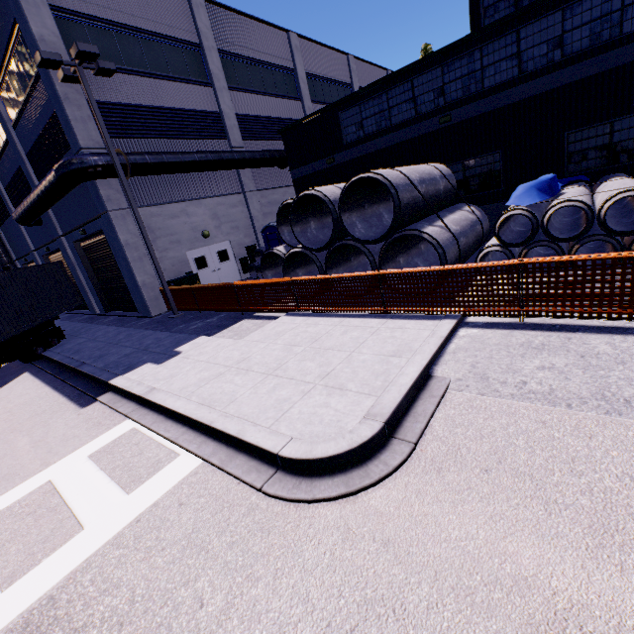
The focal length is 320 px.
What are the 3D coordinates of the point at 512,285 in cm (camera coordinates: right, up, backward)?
(388, 62, -629)

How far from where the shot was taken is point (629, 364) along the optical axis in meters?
4.50

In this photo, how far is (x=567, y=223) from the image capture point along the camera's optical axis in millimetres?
9430

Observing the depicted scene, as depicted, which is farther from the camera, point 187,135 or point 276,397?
point 187,135

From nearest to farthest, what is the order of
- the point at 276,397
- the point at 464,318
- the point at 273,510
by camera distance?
1. the point at 273,510
2. the point at 276,397
3. the point at 464,318

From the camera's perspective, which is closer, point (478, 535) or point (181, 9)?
point (478, 535)

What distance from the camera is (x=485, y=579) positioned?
2631 millimetres

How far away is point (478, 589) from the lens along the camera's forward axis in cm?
257

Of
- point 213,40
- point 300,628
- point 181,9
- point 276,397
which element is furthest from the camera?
point 213,40

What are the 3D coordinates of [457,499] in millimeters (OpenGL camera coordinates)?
(1473, -1921, -3332)

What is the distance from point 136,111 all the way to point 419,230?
14836 mm

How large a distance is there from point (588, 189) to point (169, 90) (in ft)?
62.0

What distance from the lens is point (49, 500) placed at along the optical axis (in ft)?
15.8

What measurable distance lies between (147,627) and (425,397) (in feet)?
13.6

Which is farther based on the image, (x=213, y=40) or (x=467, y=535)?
(x=213, y=40)

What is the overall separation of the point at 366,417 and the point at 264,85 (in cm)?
2389

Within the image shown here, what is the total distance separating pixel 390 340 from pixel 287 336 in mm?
2850

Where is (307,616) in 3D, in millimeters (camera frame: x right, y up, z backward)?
(-79, -2526, -2672)

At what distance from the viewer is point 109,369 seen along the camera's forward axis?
9.21 metres

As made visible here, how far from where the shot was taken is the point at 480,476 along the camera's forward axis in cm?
352

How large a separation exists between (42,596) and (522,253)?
11163mm

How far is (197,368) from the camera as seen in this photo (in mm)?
7719

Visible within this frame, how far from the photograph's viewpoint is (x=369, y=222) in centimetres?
1090
